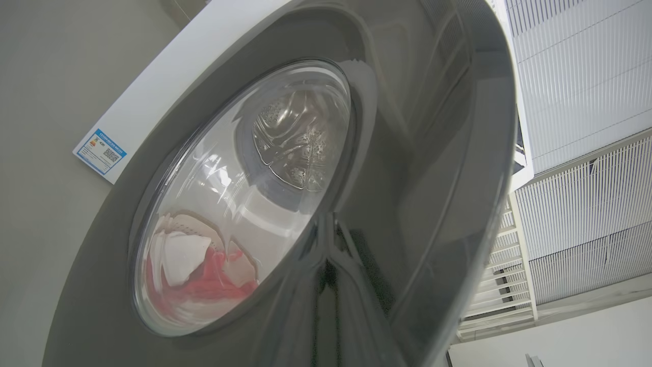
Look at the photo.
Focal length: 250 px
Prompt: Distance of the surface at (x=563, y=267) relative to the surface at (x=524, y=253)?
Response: 1.8 feet.

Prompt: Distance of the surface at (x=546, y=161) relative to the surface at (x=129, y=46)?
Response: 6.9 feet.

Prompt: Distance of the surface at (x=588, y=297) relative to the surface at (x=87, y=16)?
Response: 11.3 feet.

